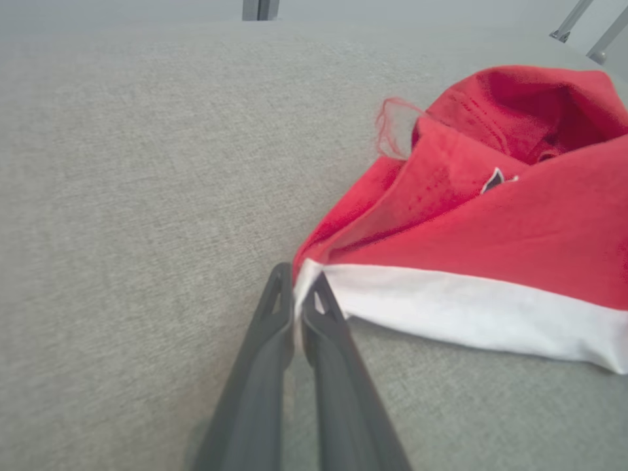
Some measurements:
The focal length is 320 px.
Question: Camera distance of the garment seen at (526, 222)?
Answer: 12.6 centimeters

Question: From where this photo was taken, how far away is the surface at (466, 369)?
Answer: 12.2 centimeters

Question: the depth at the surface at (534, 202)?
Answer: 12.4 centimeters

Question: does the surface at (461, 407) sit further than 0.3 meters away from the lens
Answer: no

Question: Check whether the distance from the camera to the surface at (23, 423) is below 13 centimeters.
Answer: yes

